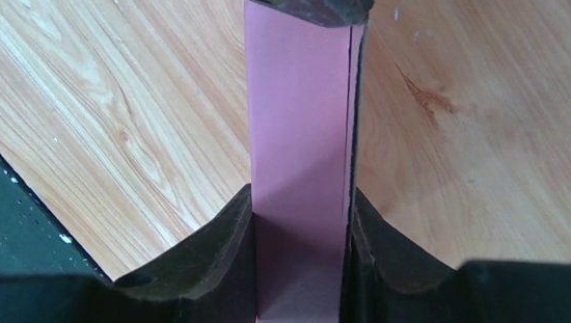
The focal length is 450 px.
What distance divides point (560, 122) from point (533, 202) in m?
0.04

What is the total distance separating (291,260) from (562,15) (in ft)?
0.41

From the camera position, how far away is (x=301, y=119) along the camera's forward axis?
0.10m

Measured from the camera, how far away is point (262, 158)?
103mm

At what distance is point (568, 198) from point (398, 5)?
101 mm

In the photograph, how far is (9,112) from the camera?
0.23 m

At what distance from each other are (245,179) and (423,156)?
0.08 metres

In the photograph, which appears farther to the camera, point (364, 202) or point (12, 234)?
point (12, 234)

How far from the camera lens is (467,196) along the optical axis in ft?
0.60

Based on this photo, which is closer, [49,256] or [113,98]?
[113,98]

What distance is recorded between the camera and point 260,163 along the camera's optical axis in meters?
0.10

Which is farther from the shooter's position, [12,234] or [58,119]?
[12,234]

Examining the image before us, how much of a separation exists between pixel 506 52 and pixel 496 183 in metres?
0.05

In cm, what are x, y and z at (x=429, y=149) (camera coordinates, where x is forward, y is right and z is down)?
(17.9, 5.9, -0.5)

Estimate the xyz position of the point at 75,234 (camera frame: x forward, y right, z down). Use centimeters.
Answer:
(25.5, -11.8, 4.1)

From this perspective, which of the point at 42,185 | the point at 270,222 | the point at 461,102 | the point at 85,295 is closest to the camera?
the point at 85,295

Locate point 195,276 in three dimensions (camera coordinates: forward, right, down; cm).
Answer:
(7.6, -1.5, 1.9)

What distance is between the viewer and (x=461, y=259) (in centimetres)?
19.6

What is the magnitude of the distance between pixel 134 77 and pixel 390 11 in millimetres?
117

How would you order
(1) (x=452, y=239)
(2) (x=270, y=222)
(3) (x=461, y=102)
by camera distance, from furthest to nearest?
(1) (x=452, y=239) → (3) (x=461, y=102) → (2) (x=270, y=222)

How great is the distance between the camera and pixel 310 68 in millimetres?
93

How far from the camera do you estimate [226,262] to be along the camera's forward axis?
85mm

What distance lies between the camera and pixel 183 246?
3.68 inches
